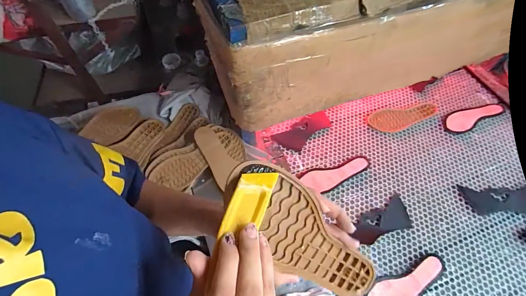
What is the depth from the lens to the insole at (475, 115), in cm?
90.9
